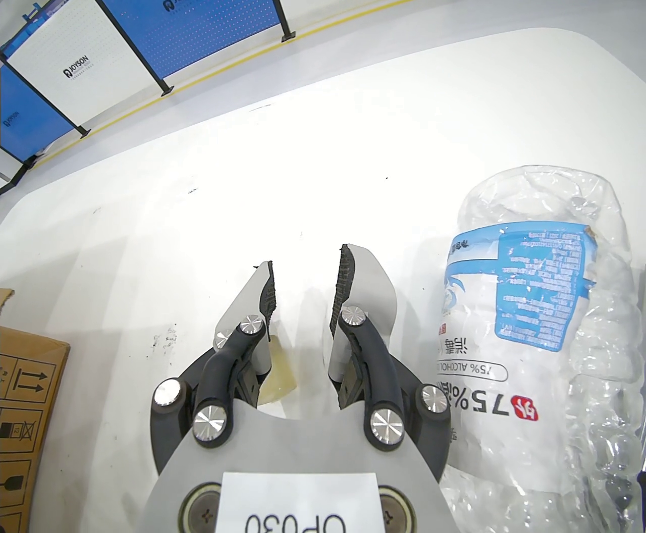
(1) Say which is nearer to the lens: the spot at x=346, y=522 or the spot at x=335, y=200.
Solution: the spot at x=346, y=522
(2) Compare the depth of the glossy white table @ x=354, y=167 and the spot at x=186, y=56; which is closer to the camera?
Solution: the glossy white table @ x=354, y=167
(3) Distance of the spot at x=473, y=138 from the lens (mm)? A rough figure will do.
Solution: ~182 mm
